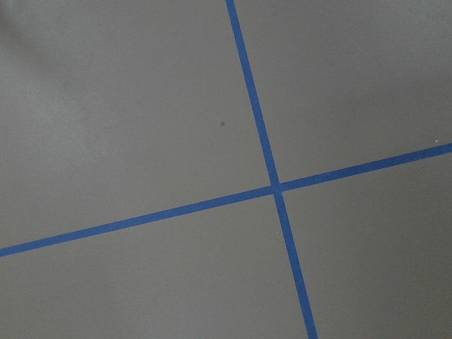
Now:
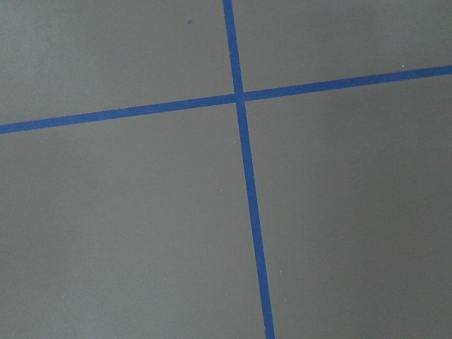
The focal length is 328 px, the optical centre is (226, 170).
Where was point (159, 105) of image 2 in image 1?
[202, 203]
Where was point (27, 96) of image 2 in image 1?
[83, 206]
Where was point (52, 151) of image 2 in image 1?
[108, 254]
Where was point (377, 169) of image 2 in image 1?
[427, 248]
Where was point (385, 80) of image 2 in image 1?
[420, 157]
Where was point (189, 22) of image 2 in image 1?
[222, 124]
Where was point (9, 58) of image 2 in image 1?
[67, 174]
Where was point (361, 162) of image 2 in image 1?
[409, 242]
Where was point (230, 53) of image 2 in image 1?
[263, 148]
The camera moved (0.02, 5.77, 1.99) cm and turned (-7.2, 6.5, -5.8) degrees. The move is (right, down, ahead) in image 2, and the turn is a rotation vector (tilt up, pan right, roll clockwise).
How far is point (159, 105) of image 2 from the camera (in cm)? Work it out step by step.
Match in image 1: (202, 203)
Lens distortion: small
With the camera's turn undone = (202, 203) rotated by (7.2, -6.5, 5.8) degrees = (163, 157)
Shift in y = 157 - 105 = 52 px
Pixels from centre = 157 - 170 = -13 px
Depth = (focal length × move down - pixels from centre × move ahead) / shift = (328 × 5.77 - (-13) × 1.99) / 52 = (1892.56 - (-25.87)) / 52 = 1918.43 / 52 = 36.9 cm
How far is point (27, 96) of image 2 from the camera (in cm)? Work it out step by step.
Match in image 1: (83, 206)
Lens distortion: small
With the camera's turn undone = (83, 206) rotated by (7.2, -6.5, 5.8) degrees = (36, 148)
Shift in y = 148 - 96 = 52 px
Pixels from centre = 148 - 170 = -22 px
Depth = (focal length × move down - pixels from centre × move ahead) / shift = (328 × 5.77 - (-22) × 1.99) / 52 = (1892.56 - (-43.78)) / 52 = 1936.34 / 52 = 37.2 cm
